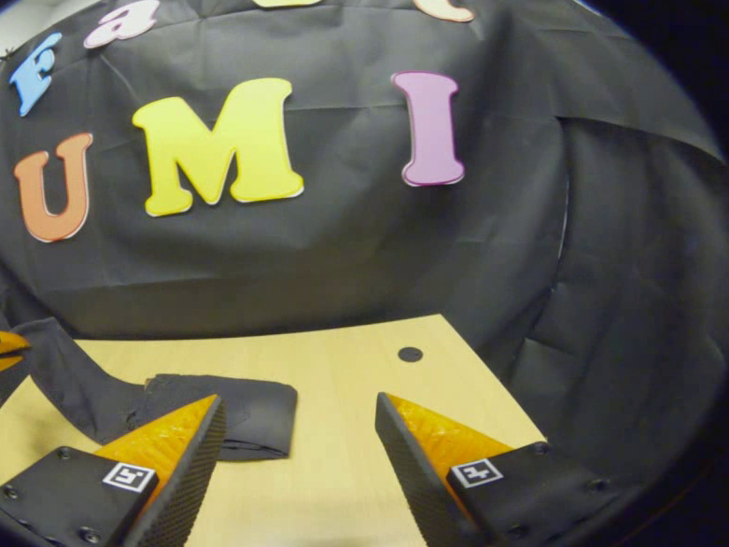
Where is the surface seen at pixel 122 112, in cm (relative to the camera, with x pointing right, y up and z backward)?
(-50.8, 43.0, -41.0)

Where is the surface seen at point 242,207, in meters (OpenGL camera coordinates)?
(-0.250, 0.160, -0.575)

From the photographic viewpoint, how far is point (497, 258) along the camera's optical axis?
789mm

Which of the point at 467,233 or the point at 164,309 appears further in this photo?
the point at 467,233

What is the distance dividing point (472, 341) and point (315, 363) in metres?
0.51

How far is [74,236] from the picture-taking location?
18.06 inches

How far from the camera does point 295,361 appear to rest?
61.2 cm

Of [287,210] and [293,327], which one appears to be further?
[293,327]

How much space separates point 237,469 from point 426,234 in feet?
2.20

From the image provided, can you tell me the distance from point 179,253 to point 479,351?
2.980 ft

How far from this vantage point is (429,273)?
0.76 m

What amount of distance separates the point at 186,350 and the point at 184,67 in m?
0.78

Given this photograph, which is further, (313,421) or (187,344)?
(187,344)

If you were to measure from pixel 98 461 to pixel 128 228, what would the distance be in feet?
2.22

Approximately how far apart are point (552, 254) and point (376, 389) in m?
0.71

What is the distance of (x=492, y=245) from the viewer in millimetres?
774

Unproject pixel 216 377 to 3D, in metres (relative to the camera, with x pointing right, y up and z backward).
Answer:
(-0.271, -0.226, -0.482)

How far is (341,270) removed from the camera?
688 millimetres

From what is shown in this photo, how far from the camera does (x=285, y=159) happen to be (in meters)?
0.56

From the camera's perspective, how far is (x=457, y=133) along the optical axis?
630 mm

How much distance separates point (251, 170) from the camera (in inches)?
21.66
